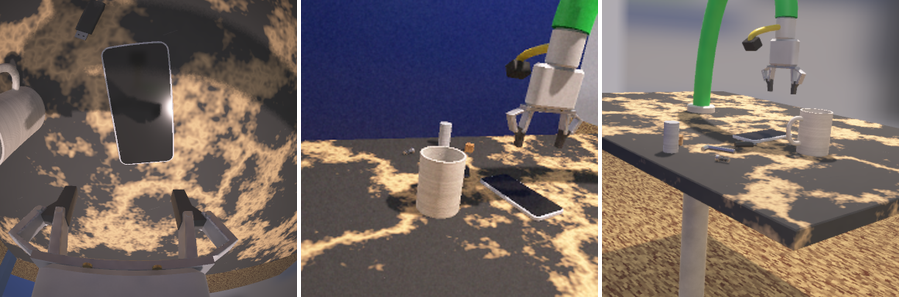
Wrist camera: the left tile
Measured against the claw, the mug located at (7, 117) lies left.
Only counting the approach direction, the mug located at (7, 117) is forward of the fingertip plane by 4.3 cm.
